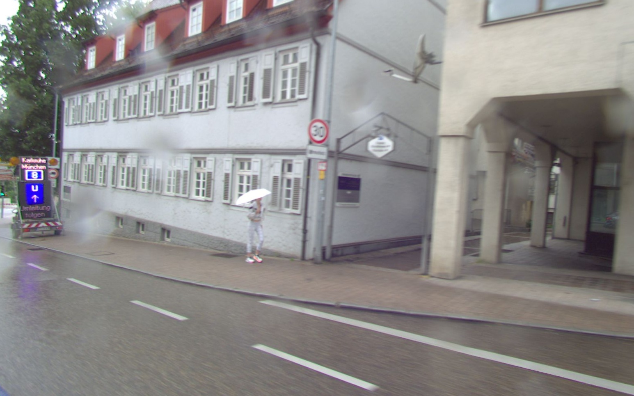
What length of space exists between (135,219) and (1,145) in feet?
58.3

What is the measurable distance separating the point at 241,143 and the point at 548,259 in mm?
9644

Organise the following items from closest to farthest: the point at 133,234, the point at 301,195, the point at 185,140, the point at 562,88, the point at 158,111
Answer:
1. the point at 562,88
2. the point at 301,195
3. the point at 185,140
4. the point at 158,111
5. the point at 133,234

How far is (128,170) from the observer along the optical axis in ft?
56.7

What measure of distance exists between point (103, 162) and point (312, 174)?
511 inches

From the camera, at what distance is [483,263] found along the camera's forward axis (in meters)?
10.3

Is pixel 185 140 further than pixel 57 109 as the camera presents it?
No

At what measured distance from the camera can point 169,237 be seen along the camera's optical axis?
1530 cm

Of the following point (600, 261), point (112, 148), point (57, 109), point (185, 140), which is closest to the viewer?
point (600, 261)

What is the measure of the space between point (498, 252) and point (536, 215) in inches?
212

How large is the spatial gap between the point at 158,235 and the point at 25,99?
52.5 feet

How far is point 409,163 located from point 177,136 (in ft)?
26.8

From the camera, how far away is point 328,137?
31.8ft

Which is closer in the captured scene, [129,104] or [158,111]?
[158,111]

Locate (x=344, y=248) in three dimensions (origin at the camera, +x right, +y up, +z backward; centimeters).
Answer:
(75, -133, -1110)

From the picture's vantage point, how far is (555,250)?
1391 centimetres

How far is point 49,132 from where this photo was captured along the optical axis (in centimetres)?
2525

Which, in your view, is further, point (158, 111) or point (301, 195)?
point (158, 111)

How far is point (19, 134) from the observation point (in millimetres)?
25731

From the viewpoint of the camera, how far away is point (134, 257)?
39.2 feet

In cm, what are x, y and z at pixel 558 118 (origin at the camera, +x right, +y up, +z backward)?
(568, 181, -956)

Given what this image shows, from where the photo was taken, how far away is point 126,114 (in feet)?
58.1

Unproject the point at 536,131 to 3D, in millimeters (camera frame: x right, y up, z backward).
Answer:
(6332, 1870, -11741)
